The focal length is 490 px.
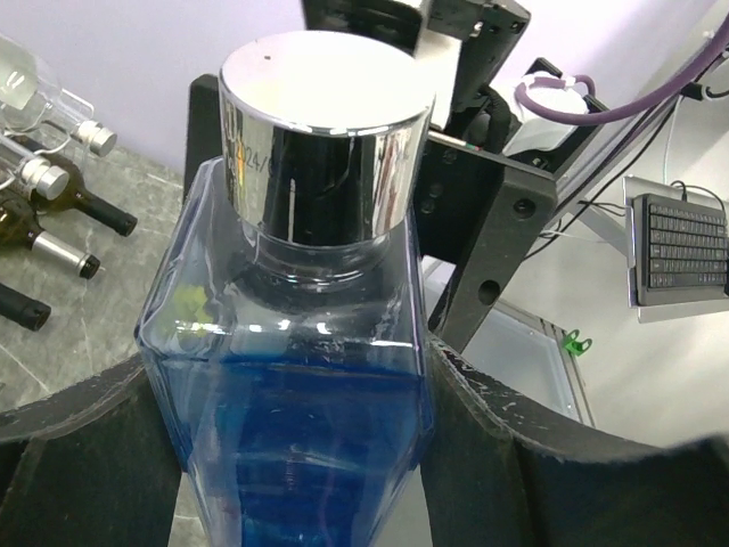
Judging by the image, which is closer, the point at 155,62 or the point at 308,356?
the point at 308,356

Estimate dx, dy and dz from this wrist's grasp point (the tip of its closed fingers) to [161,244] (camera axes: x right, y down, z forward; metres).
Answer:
(-0.274, -0.060, 0.535)

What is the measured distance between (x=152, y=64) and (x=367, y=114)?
2.571 ft

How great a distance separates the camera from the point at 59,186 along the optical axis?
47.7cm

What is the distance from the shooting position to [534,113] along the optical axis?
0.400 meters

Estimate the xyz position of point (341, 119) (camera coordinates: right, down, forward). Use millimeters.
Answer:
(-4, -26, 83)

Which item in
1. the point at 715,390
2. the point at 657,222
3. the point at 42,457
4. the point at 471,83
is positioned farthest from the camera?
the point at 715,390

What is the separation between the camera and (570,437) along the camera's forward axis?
0.072 m

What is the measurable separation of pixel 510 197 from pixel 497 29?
0.099m

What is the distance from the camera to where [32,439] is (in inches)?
2.33

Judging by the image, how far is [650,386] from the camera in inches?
47.52

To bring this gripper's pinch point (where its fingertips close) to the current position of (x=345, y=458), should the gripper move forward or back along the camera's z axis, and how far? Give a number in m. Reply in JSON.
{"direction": "back", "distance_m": 0.036}

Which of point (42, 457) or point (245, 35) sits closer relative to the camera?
point (42, 457)

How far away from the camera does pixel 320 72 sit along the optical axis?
3.59 inches

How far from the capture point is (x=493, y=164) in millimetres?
187

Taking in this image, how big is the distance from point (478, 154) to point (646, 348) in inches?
44.95

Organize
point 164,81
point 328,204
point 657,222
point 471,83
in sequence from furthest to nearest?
1. point 164,81
2. point 657,222
3. point 471,83
4. point 328,204

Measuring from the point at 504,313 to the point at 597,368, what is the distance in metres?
0.324

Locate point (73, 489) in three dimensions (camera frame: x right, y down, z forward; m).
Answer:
(-0.041, 0.030, 0.065)

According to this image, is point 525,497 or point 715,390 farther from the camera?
point 715,390

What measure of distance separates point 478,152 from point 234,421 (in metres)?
0.137

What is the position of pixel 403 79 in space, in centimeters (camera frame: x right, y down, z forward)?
(0.7, -3.6, 9.3)

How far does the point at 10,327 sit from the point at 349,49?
55.7cm

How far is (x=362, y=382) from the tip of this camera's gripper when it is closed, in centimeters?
5.5

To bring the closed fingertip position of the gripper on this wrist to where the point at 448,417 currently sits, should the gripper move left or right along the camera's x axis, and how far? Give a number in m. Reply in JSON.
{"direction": "right", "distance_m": 0.035}

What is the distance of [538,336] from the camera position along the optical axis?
104.3 centimetres

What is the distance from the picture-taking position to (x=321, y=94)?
0.087m
